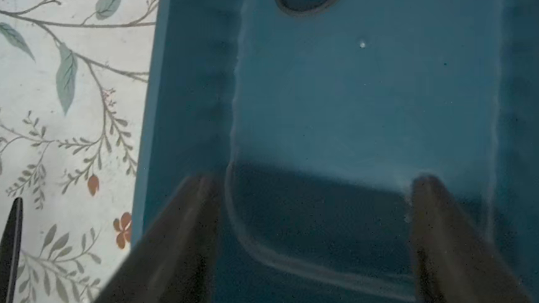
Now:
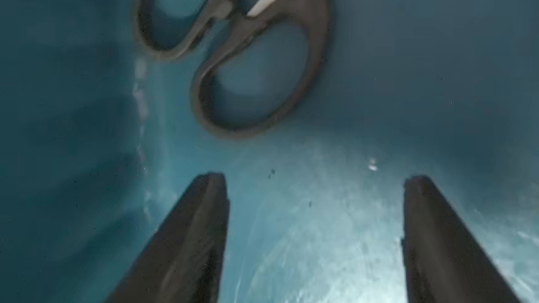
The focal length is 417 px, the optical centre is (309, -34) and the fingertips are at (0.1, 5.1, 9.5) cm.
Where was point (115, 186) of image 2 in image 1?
[227, 26]
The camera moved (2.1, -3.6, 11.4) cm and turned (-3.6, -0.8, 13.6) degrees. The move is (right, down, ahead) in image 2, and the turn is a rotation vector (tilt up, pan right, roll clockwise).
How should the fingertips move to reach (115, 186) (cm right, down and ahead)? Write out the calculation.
Match in image 1: (227, 26)
Lens distortion: small
With the camera's turn undone = (227, 26) rotated by (3.6, 0.8, -13.6) degrees = (247, 16)
Disparity in y = 16 - 186 = -170 px
Pixels from centre = 16 - (-34) = 50 px
Depth = (focal length * move down - pixels from centre * move ahead) / disparity = (417 * (-3.6) - 50 * 11.4) / (-170) = (-1501.2 - 570) / (-170) = -2071.2 / (-170) = 12.2 cm
Right of the camera ≈ -5.7 cm
Down from the camera ≈ 6.0 cm
From the fingertips = (right, down, depth) - fingertips = (-5.7, 6.0, 12.2) - (0.1, 5.1, 9.5) = (-5.8, 0.9, 2.7) cm
If I closed now, would that point be between the fingertips? no
